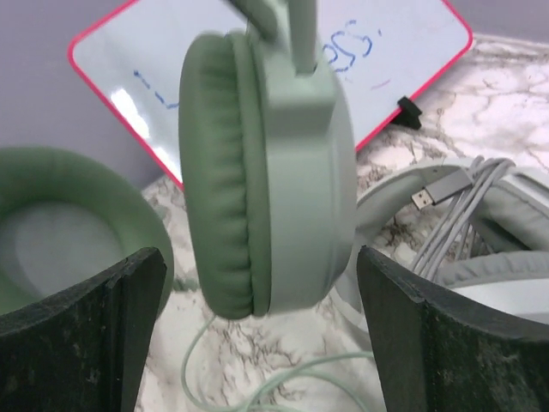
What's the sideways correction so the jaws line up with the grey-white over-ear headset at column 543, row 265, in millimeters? 159 mm right, more or less.
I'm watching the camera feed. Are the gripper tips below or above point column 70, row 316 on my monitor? In the picture, the gripper tips are above point column 70, row 316.
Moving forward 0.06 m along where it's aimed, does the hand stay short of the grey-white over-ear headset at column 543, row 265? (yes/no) No.
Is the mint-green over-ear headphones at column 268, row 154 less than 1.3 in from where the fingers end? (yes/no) No.
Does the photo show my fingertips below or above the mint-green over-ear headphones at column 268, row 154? In the photo, the fingertips are below the mint-green over-ear headphones at column 268, row 154.
